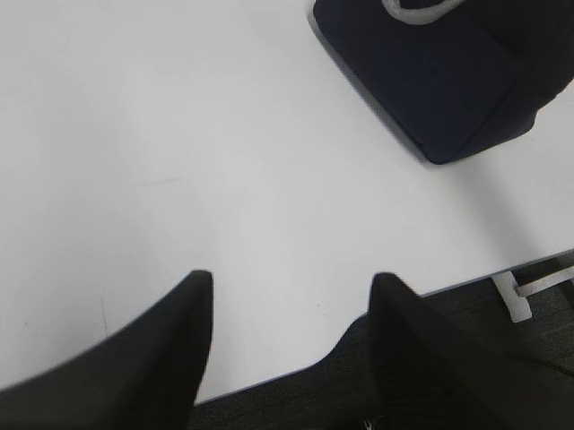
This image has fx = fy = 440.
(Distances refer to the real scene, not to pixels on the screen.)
Euclidean pixel (x=36, y=327)–pixel (x=344, y=237): 25.4 cm
Euclidean pixel (x=25, y=374)–pixel (x=229, y=317): 14.8 cm
Euclidean pixel (x=518, y=107)–pixel (x=381, y=187): 13.2 cm
